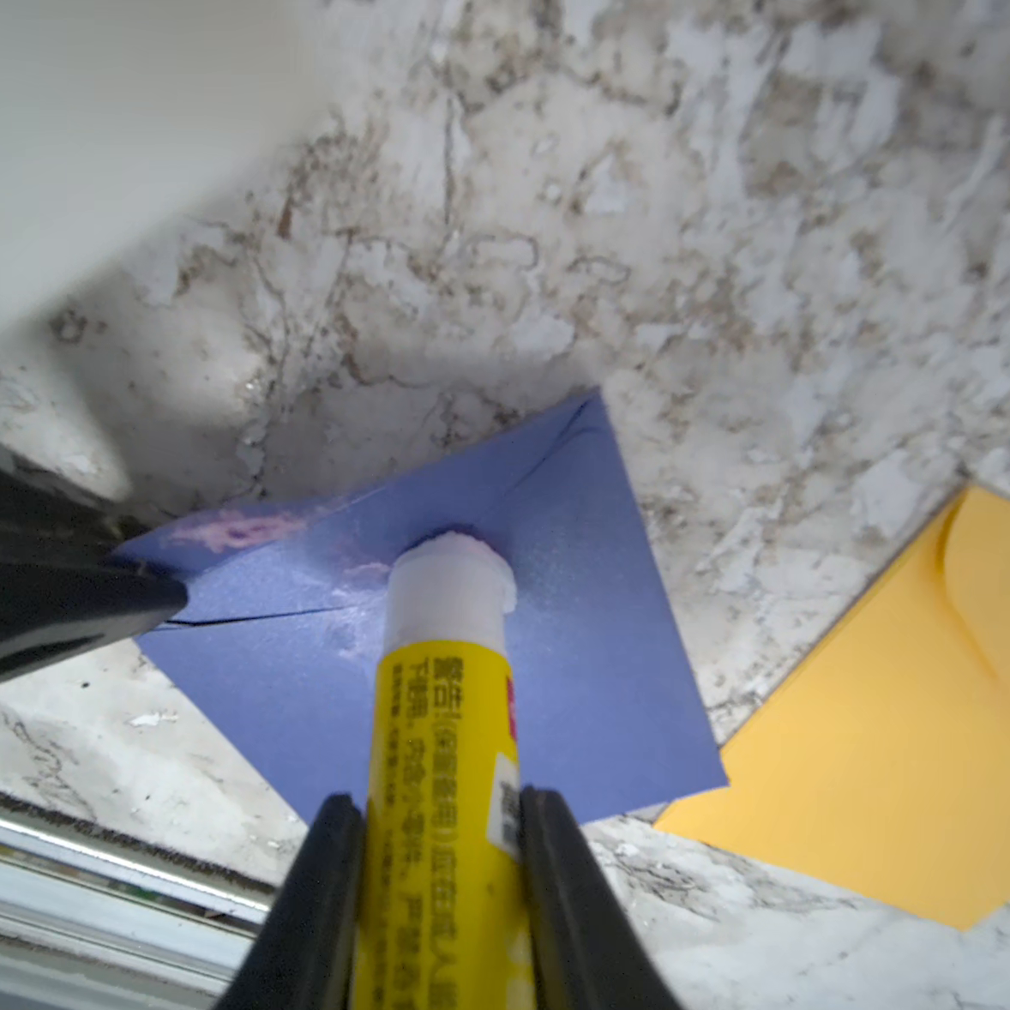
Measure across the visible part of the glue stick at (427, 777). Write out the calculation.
True span ≈ 2.0 cm
Edge pixels: (369, 777), (519, 777)
Span in the image = 519 - 369 = 150 px
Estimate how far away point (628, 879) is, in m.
0.173
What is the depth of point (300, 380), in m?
0.104
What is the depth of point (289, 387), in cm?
10.5
